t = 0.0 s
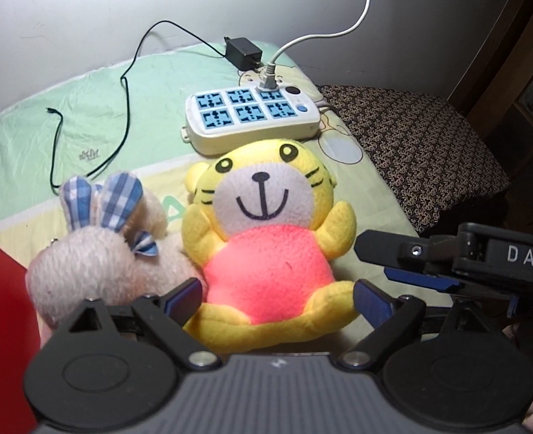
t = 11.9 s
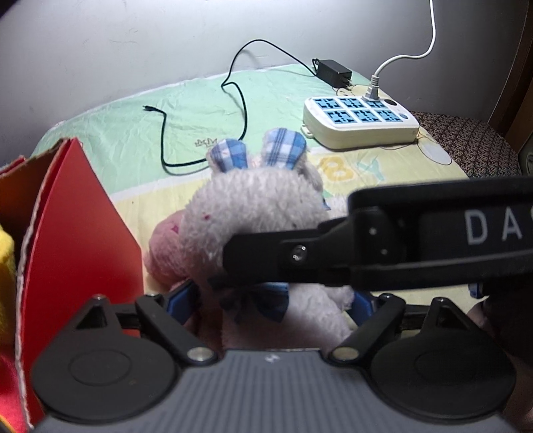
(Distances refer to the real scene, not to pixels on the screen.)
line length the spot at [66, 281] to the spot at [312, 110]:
32 centimetres.
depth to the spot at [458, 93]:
66 centimetres.
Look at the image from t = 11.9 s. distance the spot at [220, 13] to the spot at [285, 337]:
54 centimetres.
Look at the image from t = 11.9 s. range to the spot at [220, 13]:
36 centimetres.
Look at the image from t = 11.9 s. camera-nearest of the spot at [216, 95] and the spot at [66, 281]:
The spot at [66, 281].
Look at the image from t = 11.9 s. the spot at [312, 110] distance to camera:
31 centimetres.
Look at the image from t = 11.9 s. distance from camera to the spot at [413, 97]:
65 centimetres.
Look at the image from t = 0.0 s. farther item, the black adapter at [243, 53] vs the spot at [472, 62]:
The spot at [472, 62].
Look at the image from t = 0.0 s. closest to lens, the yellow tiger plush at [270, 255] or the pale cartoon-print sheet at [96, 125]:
The yellow tiger plush.
